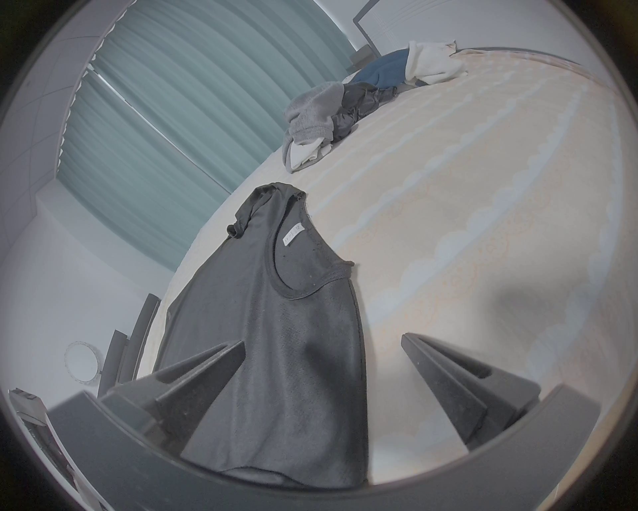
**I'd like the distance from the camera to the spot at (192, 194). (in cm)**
150 cm

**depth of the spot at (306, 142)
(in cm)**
31 cm

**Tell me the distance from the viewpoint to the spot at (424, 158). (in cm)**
15 cm

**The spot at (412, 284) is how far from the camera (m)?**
0.09 m

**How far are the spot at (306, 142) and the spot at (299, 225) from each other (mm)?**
218 mm

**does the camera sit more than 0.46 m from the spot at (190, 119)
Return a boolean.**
True

